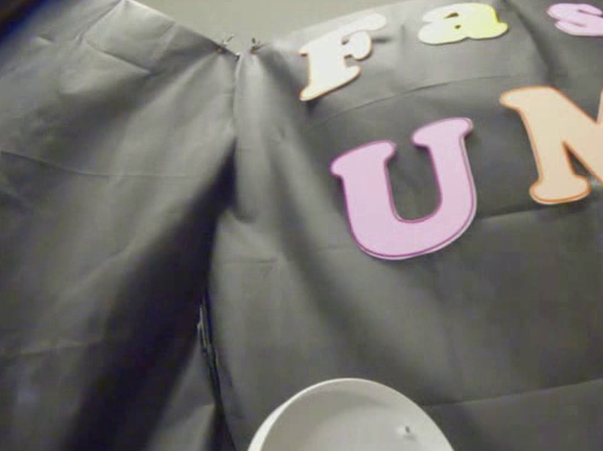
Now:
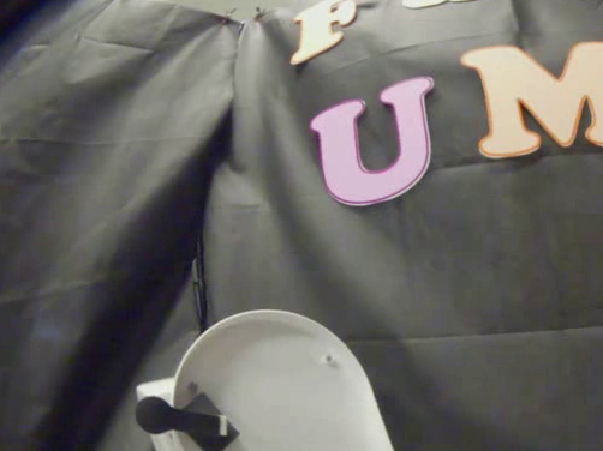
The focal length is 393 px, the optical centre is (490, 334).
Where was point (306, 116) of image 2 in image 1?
[325, 159]
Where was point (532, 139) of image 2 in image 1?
[581, 184]
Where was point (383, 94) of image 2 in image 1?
[416, 135]
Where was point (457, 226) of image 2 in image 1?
[509, 276]
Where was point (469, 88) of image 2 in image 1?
[508, 130]
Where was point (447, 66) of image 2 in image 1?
[482, 107]
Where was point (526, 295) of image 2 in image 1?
[587, 342]
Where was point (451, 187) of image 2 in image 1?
[497, 236]
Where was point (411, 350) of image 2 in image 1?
[470, 410]
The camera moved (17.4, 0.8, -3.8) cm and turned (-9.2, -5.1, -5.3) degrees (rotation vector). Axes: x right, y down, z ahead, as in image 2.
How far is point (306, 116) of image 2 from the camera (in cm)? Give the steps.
Same point in image 1: (325, 159)
Lens distortion: too large to triangulate
Depth by eye ≈ 71.9 cm
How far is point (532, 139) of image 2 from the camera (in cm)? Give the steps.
Same point in image 1: (581, 184)
Lens distortion: too large to triangulate
Depth by eye ≈ 62.8 cm
